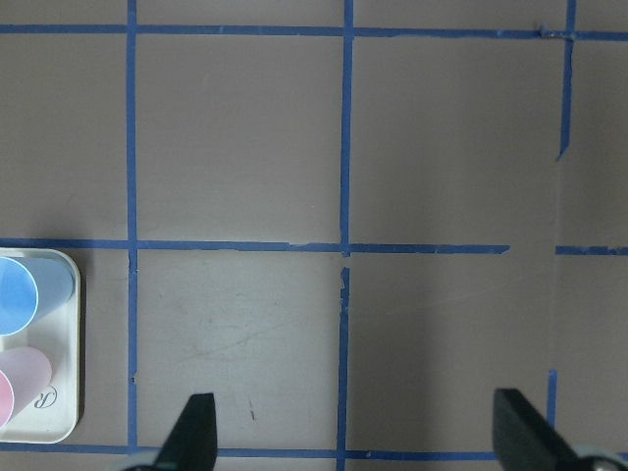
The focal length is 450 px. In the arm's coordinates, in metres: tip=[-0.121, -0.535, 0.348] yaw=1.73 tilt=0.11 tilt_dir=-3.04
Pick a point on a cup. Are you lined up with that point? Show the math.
Cup: pixel (35, 285)
Going straight down, the gripper lands at: (328, 286)
Gap right in the image ≈ -0.280 m
Gap up in the image ≈ 0.018 m
Image right, in the arm's axes = (cos(yaw), sin(yaw)) = (cos(1.73), sin(1.73)) = (-0.159, 0.987)
Image up, in the arm's axes = (-sin(yaw), cos(yaw)) = (-0.987, -0.159)
Move = gap right · image right + gap up · image up = -0.280 · (-0.159, 0.987) + 0.018 · (-0.987, -0.159) = (0.027, -0.279) m
Goal = tip + move = (-0.121, -0.535) + (0.027, -0.279) = (-0.094, -0.814) m
Length of the move = √(0.027² + (-0.279)²) = 0.280 m
Lined up (within 0.02 m)? 0.280 ≥ 0.02, so no
